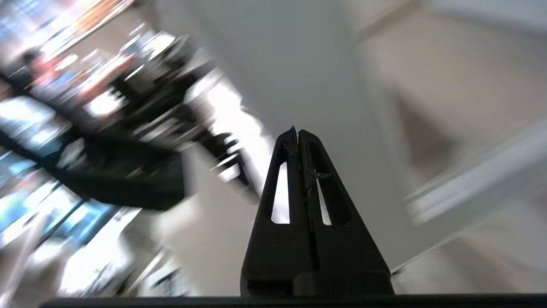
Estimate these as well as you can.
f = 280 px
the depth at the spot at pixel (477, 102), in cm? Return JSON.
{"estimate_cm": 40.1}

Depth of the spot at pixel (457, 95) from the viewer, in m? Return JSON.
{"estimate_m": 0.427}

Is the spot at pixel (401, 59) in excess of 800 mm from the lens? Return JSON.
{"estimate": false}

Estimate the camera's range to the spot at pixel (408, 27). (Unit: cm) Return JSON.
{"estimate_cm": 59.3}

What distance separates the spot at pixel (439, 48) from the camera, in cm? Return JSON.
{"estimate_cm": 50.8}

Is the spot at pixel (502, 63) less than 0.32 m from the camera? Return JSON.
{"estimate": false}

